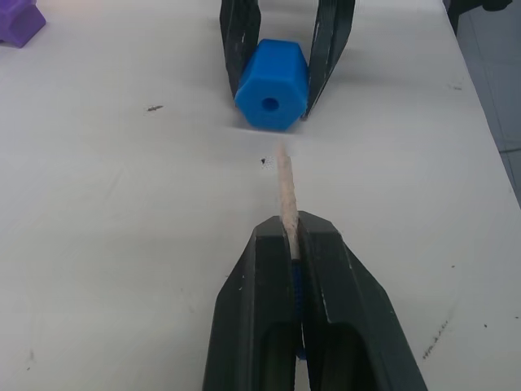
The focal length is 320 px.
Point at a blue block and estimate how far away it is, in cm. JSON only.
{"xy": [272, 93], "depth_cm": 13.4}
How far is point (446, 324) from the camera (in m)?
0.106
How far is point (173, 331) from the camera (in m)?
0.102
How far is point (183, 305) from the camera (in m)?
0.107
